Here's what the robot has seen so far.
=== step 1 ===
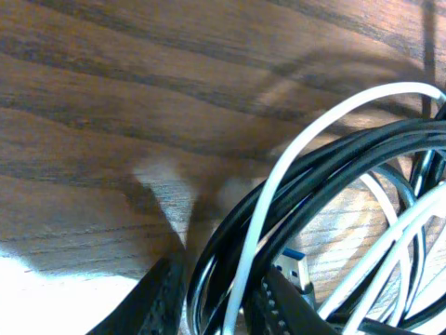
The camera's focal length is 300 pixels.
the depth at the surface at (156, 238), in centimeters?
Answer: 8.9
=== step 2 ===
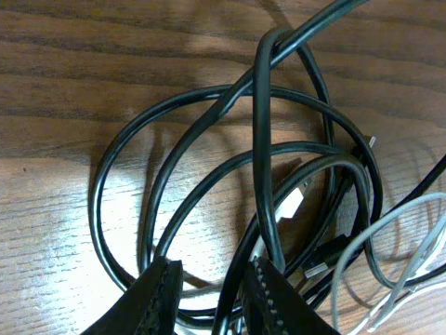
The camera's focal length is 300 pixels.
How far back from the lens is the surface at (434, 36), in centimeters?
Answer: 16.4
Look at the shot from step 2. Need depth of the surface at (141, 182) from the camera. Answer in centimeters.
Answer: 12.5
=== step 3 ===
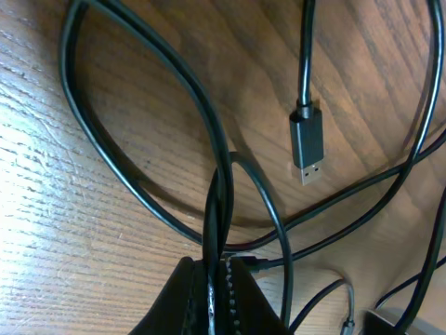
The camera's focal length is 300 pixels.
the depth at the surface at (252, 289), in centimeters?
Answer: 7.1
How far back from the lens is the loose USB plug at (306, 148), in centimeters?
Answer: 14.7
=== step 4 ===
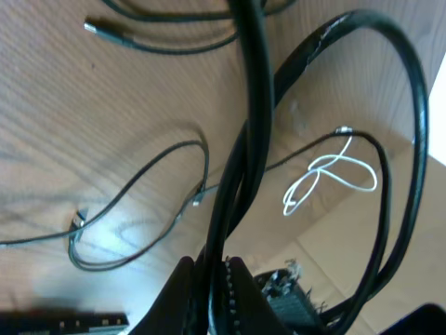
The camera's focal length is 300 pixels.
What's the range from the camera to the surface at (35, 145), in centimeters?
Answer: 22.3
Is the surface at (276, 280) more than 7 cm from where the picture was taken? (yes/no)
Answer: yes
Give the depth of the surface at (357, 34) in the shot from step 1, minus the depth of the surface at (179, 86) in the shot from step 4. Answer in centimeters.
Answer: -17.4
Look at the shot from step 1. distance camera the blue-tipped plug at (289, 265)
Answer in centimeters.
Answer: 10.5
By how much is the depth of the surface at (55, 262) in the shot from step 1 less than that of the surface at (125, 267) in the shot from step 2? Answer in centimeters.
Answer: 5.4
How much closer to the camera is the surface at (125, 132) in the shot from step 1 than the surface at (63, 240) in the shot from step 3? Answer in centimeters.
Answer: 4.8
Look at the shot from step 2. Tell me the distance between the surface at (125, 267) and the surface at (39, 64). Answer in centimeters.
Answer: 8.8
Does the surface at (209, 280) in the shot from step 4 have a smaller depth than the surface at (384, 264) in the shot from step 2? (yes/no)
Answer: yes
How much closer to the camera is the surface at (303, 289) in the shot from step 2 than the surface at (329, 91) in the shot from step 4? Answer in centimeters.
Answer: 22.7
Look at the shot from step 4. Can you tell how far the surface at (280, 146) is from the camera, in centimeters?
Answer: 43.8
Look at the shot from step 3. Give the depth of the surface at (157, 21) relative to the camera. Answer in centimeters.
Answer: 9.5
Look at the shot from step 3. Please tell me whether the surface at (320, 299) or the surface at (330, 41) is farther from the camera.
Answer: surface at (320, 299)
